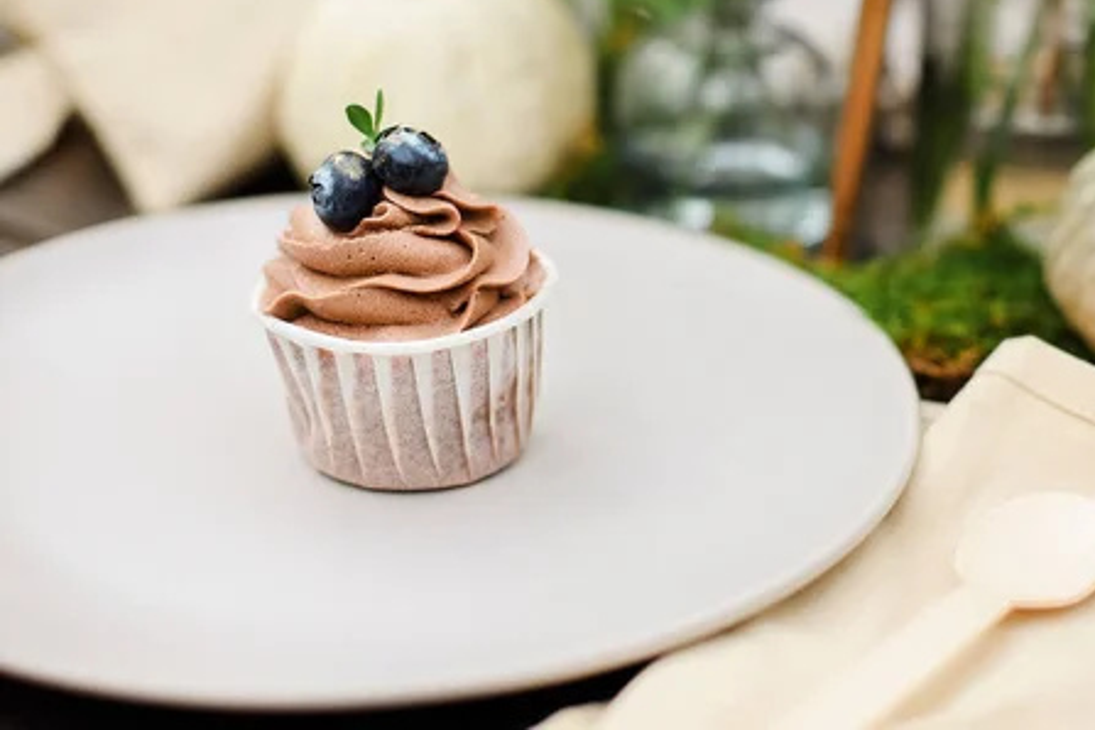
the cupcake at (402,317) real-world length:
9.5 centimeters
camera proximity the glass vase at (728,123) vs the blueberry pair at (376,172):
the blueberry pair
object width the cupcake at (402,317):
6.7 centimeters
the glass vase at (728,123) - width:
8.5 centimeters
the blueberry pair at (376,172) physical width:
3.3 centimeters
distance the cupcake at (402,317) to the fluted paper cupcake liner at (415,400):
2.0 centimeters
